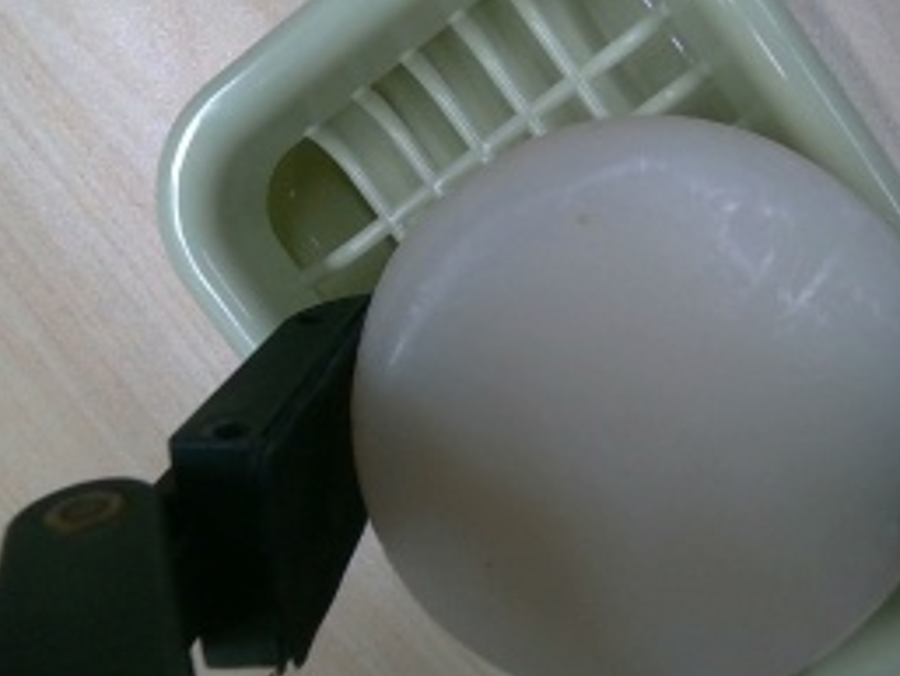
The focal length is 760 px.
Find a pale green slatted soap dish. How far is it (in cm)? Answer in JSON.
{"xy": [562, 1], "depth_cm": 11.0}
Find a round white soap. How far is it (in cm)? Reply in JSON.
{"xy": [656, 373], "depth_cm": 7.2}
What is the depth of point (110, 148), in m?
0.132
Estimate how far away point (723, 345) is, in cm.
7.1
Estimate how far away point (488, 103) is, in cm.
11.4
